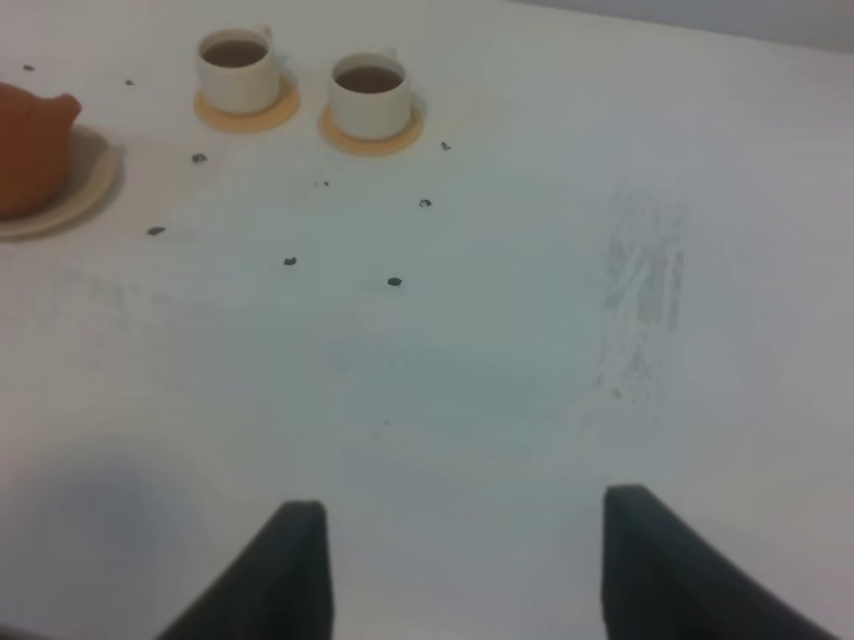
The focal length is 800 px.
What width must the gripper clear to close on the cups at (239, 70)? Roughly 5.5 centimetres.
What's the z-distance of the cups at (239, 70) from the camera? Roughly 53.6 centimetres.
